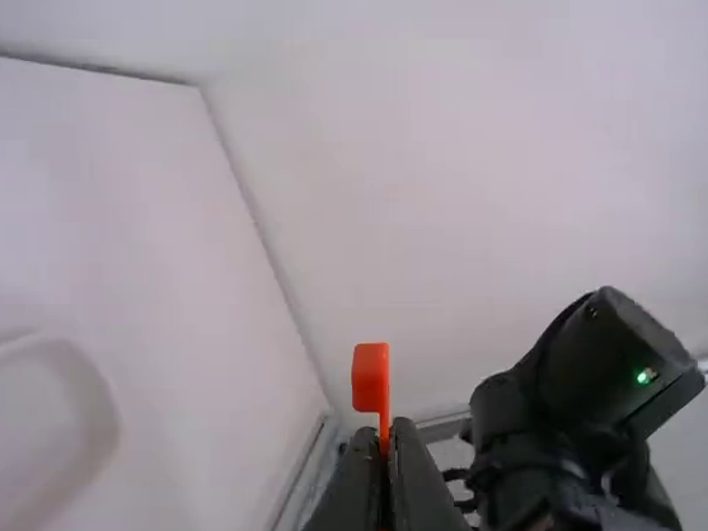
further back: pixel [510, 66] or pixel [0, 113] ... pixel [510, 66]
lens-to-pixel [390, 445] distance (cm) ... 8.5
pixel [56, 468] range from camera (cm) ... 45.8
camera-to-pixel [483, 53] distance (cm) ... 81.7
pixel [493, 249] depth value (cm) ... 89.3
